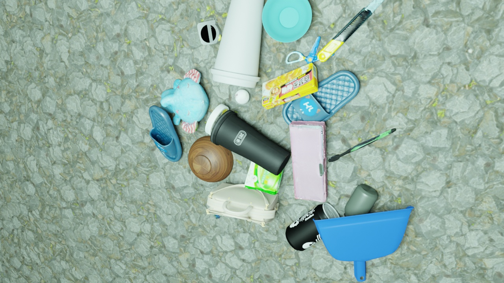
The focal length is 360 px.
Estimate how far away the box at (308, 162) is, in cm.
96.1
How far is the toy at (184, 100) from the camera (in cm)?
104.6
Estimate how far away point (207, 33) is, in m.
0.99
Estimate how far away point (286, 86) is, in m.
0.91
